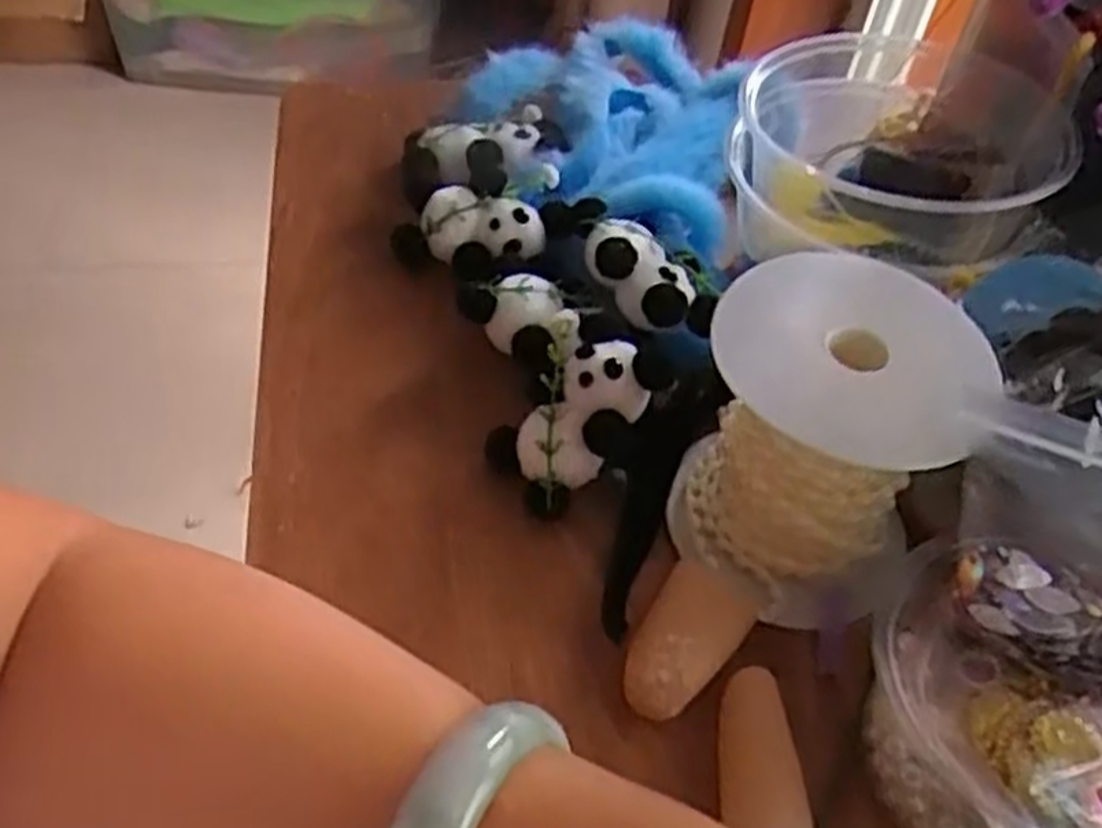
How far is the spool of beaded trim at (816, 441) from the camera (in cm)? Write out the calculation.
Edge pixels: (907, 272), (723, 579)
Real size ≈ 10.6 cm
Size in the image = √((907 − 723)² + (579 − 272)²) = 358 px
Focal length ≈ 1040 px
Depth = focal length × real size / size in the image = 1040 × 10.6 / 358 = 30.8 cm
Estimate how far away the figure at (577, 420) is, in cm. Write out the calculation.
Edge pixels: (525, 501), (665, 363)
Real size ≈ 6.4 cm
Size in the image = √((665 − 525)² + (501 − 363)²) = 197 px
Depth = focal length × real size / size in the image = 1040 × 6.4 / 197 = 33.8 cm
